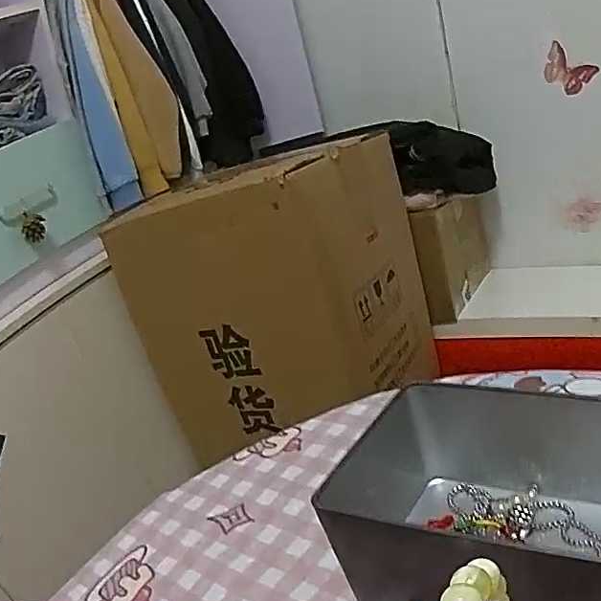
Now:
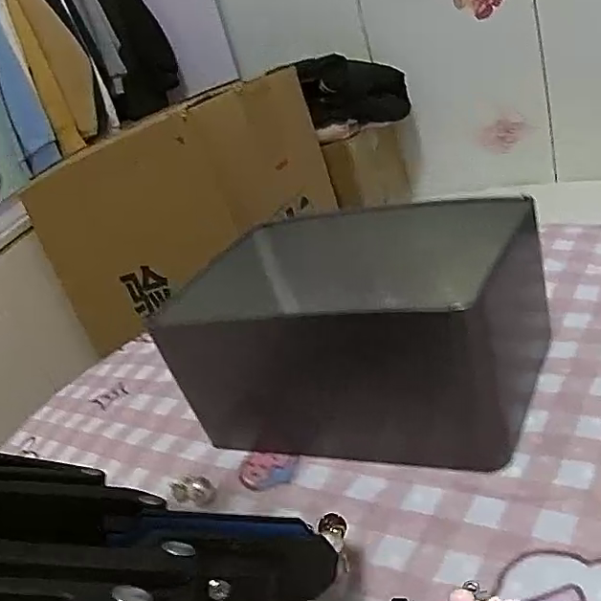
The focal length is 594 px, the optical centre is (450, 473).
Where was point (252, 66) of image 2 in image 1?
[338, 120]
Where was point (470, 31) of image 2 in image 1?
[559, 105]
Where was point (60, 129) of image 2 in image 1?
[144, 168]
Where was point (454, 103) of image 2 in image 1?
[538, 178]
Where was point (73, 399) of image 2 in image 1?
[186, 510]
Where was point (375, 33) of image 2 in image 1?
[464, 98]
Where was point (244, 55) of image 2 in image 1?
[331, 108]
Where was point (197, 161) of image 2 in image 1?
[291, 230]
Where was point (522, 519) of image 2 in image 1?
out of view
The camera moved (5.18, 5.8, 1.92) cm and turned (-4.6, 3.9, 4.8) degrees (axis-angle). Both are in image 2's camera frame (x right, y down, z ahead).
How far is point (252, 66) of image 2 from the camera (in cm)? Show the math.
Same point in image 1: (338, 120)
Lens distortion: too large to triangulate
Depth ≈ 114.7 cm
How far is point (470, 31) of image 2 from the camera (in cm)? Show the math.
Same point in image 1: (559, 105)
Lens distortion: too large to triangulate
Depth ≈ 104.6 cm
